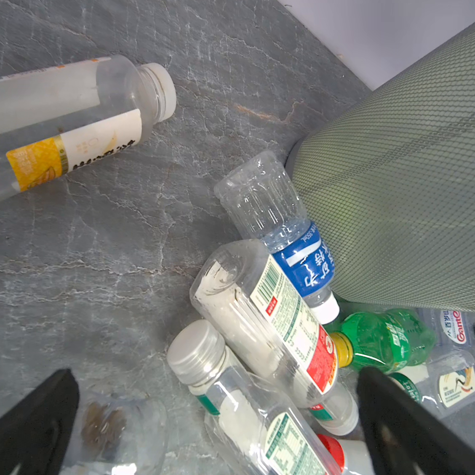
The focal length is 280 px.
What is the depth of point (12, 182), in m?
0.156
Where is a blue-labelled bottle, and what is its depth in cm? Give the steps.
Position in the image: (257, 196)
Endpoints: (240, 166), (335, 317)
Span in pixels = √((335 − 240)² + (317 − 166)²) = 178 px
True span ≈ 16.5 cm
Distance from the camera = focal length × true span ÷ span in pixels = 280 × 16.5 ÷ 178 = 26.0 cm
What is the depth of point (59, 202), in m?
0.204
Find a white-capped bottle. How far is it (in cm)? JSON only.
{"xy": [260, 434], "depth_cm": 19.1}
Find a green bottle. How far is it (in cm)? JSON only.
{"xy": [387, 340], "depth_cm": 29.3}
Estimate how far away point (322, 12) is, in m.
0.429
